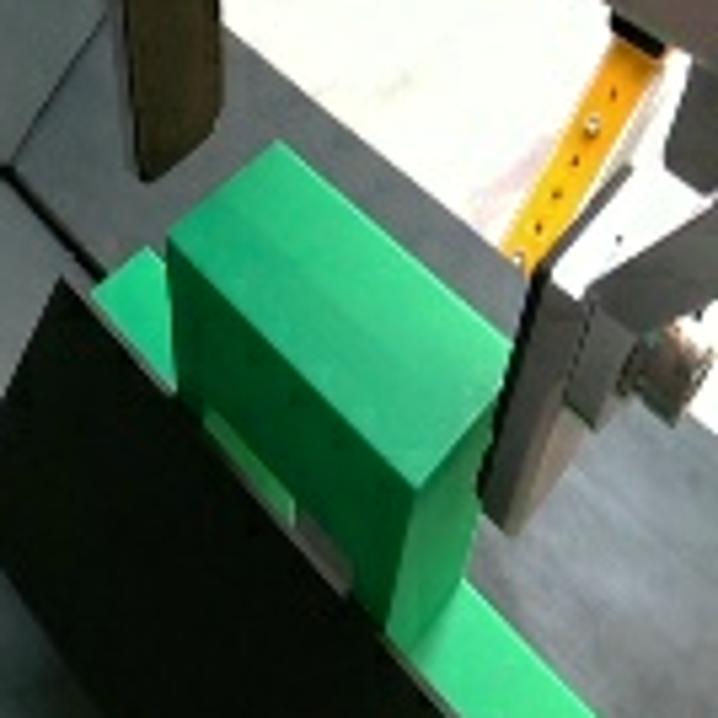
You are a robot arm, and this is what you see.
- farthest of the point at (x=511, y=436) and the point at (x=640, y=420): The point at (x=640, y=420).
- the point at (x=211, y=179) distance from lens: 530mm.
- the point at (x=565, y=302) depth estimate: 106mm.
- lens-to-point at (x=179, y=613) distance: 165mm.
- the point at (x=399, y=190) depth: 546mm.
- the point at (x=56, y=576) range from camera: 177mm.
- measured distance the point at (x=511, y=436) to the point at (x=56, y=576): 108mm.
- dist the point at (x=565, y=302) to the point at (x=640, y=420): 388mm.
